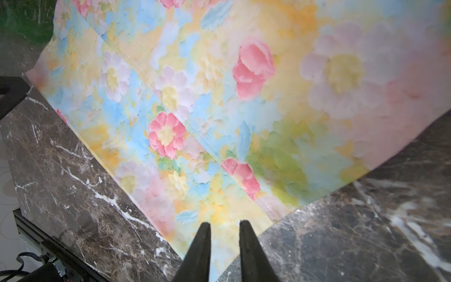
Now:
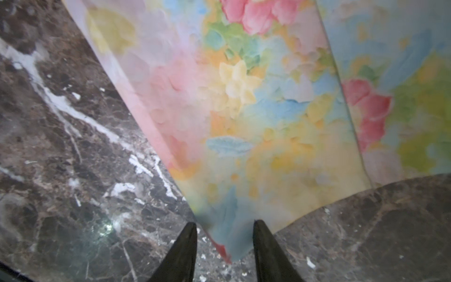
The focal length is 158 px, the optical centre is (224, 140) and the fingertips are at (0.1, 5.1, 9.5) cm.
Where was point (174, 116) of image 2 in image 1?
[157, 210]
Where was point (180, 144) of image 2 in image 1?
[163, 223]
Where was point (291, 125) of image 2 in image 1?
[208, 196]
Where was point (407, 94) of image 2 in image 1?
[253, 160]
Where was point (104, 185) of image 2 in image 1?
[152, 251]
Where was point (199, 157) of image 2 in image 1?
[173, 227]
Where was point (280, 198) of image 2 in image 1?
[223, 242]
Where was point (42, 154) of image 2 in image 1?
[129, 240]
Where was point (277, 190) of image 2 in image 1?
[220, 237]
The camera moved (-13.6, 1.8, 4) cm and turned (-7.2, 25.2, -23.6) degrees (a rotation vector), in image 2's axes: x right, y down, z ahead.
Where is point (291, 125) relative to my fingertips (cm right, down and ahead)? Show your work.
In image 1: (208, 196)
Lens distortion: small
Corrected for the turn = (208, 196) rotated by (7.2, -25.2, 23.6) degrees = (111, 155)
Parallax in x = 111 - 291 = -180 px
Pixels from centre = 111 - 224 = -113 px
Depth = (focal length × move right - pixels from centre × move ahead) / parallax = (158 × (-13.6) - (-113) × 4) / (-180) = (-2148.8 - (-452)) / (-180) = -1696.8 / (-180) = 9.4 cm
Right of the camera = (x - centre x) × depth / focal length = (291 - 224) × 9.4 / 158 = 4.0 cm
Down from the camera = (y - centre y) × depth / focal length = (125 - 140) × 9.4 / 158 = -0.9 cm
From the fingertips = (right, down, depth) - fingertips = (4.0, -0.9, 9.4) - (0.1, 5.1, 9.5) = (3.9, -6.0, -0.1) cm
Between the fingers? no
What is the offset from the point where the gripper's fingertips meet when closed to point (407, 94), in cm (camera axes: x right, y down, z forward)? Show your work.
In image 1: (253, 160)
Lens distortion: small
Corrected for the turn = (253, 160) rotated by (7.2, -25.2, 23.6) degrees = (178, 136)
Parallax in x = 178 - 407 = -229 px
Pixels from centre = 178 - 224 = -46 px
Depth = (focal length × move right - pixels from centre × move ahead) / parallax = (158 × (-13.6) - (-46) × 4) / (-229) = (-2148.8 - (-184)) / (-229) = -1964.8 / (-229) = 8.6 cm
Right of the camera ≈ 10.0 cm
Down from the camera ≈ -2.3 cm
From the fingertips = (right, down, depth) - fingertips = (10.0, -2.3, 8.6) - (0.1, 5.1, 9.5) = (9.9, -7.4, -0.9) cm
Between the fingers? no
